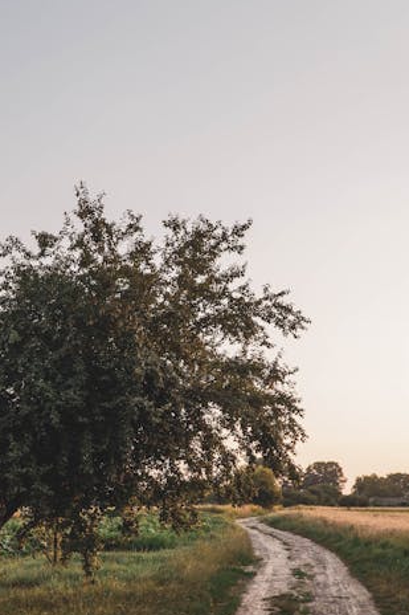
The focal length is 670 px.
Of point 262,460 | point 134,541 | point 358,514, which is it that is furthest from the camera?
point 358,514

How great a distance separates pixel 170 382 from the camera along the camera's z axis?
1463 centimetres

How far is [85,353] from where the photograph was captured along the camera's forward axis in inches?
580

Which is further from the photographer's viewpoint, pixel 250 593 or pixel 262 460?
pixel 250 593

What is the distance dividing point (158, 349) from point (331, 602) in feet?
31.1

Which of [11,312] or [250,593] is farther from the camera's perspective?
[250,593]

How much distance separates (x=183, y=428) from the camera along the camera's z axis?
15.5 meters

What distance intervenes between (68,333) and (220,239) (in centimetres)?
484

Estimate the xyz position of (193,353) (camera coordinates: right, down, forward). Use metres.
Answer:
(-0.26, 1.12, 16.13)

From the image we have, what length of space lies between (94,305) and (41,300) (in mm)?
1152

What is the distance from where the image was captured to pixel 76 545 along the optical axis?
16.5m

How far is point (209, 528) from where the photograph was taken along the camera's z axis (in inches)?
1871

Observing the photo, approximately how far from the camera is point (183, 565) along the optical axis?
22.7 meters

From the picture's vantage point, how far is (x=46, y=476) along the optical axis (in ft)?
47.1

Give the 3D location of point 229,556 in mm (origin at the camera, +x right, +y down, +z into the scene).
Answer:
(1120, 10977, 28553)

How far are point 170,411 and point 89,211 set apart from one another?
5.10 meters

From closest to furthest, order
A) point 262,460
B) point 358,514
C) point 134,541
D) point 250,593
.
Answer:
point 262,460 → point 250,593 → point 134,541 → point 358,514

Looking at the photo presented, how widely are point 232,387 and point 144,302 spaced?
320 centimetres

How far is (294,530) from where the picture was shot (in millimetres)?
55228

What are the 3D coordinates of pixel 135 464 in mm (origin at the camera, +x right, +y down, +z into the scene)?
(-1658, 3778, 15686)

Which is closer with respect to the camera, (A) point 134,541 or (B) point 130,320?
(B) point 130,320

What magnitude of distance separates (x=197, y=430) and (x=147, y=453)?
4.54 ft

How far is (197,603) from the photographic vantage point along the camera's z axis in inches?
665
